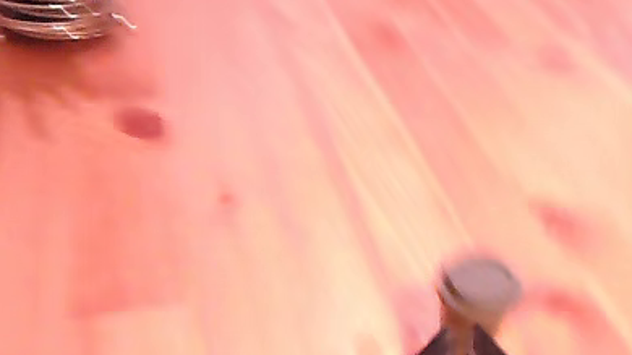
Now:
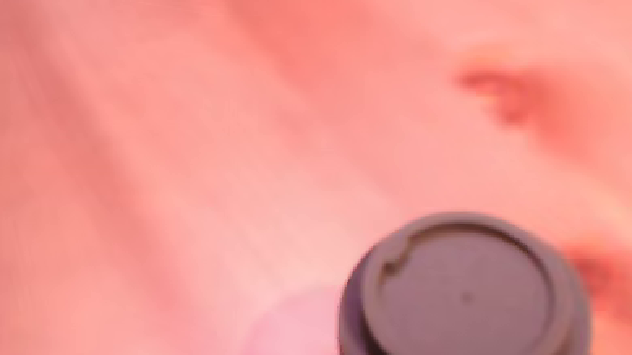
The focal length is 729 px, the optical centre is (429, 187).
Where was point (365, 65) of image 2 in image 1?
[484, 191]
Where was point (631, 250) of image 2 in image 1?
[590, 300]
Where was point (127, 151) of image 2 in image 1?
[364, 201]
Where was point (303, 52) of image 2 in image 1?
[454, 178]
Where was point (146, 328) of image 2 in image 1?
[365, 269]
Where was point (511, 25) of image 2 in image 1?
[567, 189]
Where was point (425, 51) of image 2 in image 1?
[516, 191]
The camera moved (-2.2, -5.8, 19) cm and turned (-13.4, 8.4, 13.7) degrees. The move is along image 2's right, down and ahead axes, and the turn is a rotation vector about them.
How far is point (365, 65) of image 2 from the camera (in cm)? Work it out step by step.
Same point in image 1: (484, 191)
Lens distortion: small
Corrected for the turn = (484, 191) rotated by (13.4, -8.4, -13.7) degrees = (356, 18)
Shift in y = 18 - 65 = -47 px
Pixels from centre = 18 - 187 = -169 px
Depth = (focal length * move down - pixels from centre * move ahead) / shift = (729 * (-5.8) - (-169) * 19) / (-47) = (-4228.2 - (-3211)) / (-47) = -1017.2 / (-47) = 21.6 cm
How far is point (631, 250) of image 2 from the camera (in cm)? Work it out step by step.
Same point in image 1: (590, 300)
Lens distortion: small
Corrected for the turn = (590, 300) rotated by (13.4, -8.4, -13.7) degrees = (482, 102)
Shift in x = 482 - 631 = -149 px
Pixels from centre = 482 - 429 = 53 px
Depth = (focal length * move right - pixels from centre * move ahead) / shift = (729 * (-2.2) - 53 * 19) / (-149) = (-1603.8 - 1007) / (-149) = -2610.8 / (-149) = 17.5 cm
